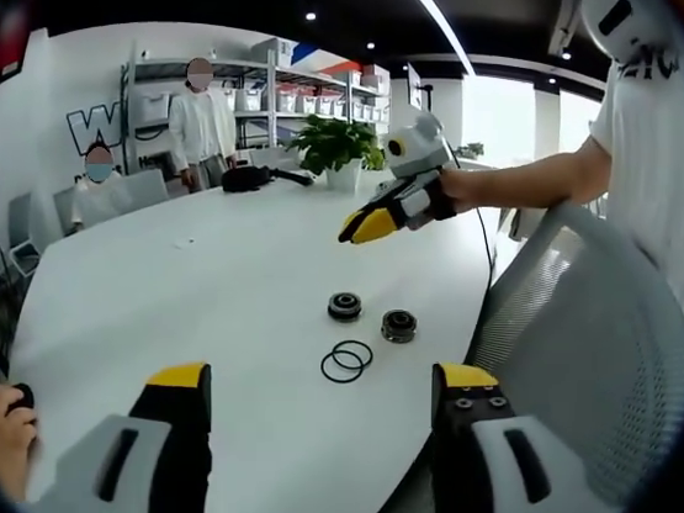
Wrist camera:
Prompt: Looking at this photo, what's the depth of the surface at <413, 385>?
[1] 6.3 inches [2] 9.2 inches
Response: 2

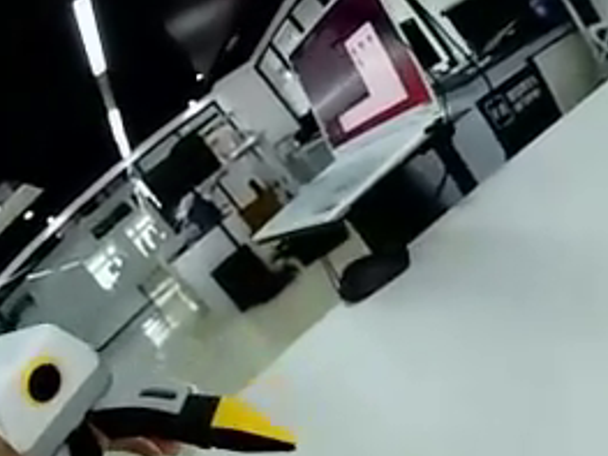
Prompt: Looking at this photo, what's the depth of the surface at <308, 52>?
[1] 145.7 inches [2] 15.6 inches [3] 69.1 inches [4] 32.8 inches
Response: 4

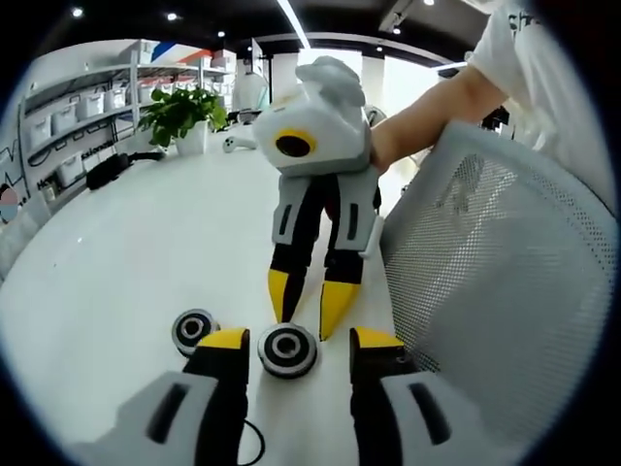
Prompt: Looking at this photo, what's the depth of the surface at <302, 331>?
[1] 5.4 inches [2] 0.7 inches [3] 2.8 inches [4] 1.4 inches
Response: 1

